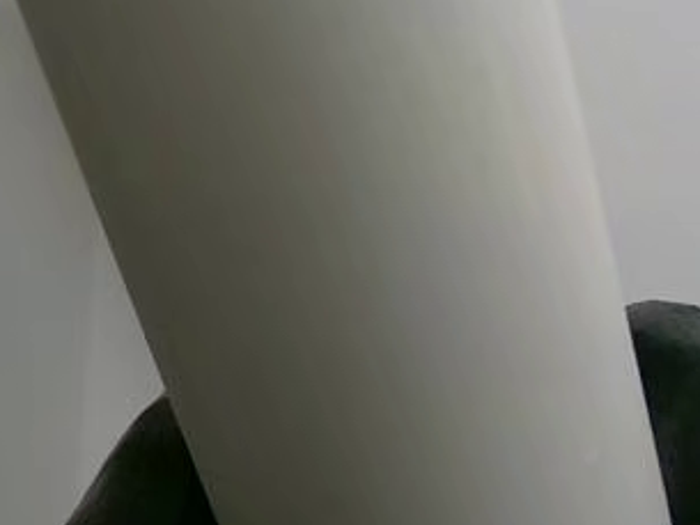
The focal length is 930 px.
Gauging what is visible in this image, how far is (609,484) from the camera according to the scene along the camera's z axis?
6.0 cm

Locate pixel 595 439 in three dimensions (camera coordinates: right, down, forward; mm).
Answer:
(16, 11, 60)

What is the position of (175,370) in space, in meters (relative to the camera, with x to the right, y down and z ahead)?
(-0.012, 0.007, 0.065)

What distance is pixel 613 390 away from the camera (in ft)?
0.20

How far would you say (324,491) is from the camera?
5.9 centimetres

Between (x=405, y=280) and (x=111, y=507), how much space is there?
0.097 ft

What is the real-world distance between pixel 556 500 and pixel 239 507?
2.2 centimetres

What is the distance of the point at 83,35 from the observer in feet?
0.20

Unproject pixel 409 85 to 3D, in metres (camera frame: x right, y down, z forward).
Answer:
(0.003, -0.011, 0.056)

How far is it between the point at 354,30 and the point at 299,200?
1.1cm

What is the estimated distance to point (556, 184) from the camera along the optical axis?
0.198 feet

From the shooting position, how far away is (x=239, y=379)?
0.06 metres

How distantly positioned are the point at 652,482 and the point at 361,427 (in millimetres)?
22

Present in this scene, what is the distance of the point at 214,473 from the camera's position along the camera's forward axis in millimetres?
65

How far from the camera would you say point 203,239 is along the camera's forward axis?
59mm

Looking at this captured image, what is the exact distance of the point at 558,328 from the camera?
0.06 metres

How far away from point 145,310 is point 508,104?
2.9cm
